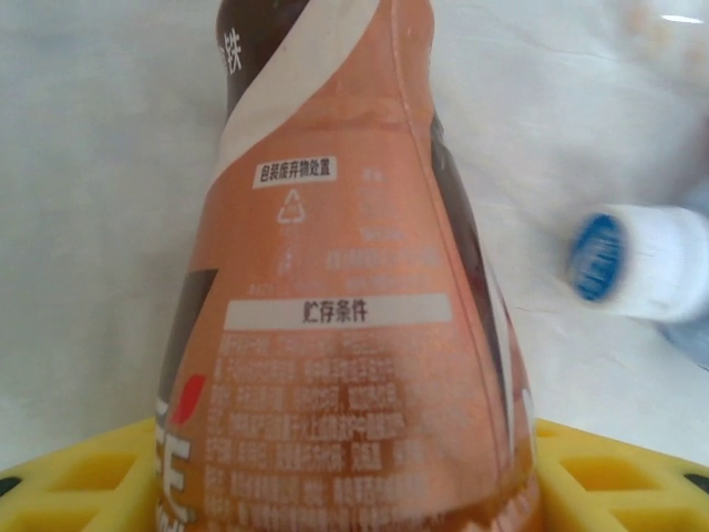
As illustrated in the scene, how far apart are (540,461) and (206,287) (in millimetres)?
57

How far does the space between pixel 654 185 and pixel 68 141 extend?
0.561 feet

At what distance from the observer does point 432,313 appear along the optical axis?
5.9cm

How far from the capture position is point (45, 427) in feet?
0.294

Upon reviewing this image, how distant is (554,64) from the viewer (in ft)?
0.436

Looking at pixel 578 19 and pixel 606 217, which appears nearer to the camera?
pixel 606 217

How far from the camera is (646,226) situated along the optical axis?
0.343ft

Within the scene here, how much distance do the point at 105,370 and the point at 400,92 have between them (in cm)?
8.3

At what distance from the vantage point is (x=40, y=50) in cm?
9.1

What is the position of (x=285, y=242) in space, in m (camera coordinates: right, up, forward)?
(-0.009, 0.004, 0.062)

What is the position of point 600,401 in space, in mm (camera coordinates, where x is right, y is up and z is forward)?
(79, -42, 135)

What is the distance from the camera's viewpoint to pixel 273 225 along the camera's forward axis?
0.063m

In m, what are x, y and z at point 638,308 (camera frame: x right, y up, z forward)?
(0.074, -0.010, 0.109)

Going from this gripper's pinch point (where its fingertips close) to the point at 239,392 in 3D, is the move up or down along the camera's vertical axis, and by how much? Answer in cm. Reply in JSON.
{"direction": "up", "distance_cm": 1.9}

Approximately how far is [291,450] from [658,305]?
102mm

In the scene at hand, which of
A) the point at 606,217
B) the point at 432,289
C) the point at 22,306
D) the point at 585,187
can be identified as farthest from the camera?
the point at 585,187

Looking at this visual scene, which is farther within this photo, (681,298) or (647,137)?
(647,137)

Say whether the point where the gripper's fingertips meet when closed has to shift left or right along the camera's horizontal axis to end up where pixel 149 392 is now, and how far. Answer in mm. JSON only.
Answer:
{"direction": "left", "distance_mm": 45}

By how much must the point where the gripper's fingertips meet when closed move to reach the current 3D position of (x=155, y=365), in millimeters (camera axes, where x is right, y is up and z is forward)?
(-44, 13, 4)

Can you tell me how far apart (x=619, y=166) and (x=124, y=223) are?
14.6 centimetres

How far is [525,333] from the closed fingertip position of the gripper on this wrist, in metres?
0.064

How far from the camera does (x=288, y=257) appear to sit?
0.199ft

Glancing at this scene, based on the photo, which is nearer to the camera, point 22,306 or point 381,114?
point 381,114

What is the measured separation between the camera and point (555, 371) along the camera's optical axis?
5.12 inches

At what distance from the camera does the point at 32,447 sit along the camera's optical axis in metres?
0.089

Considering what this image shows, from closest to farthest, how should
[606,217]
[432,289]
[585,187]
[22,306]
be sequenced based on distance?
1. [432,289]
2. [22,306]
3. [606,217]
4. [585,187]

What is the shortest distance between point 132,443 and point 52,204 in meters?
0.053
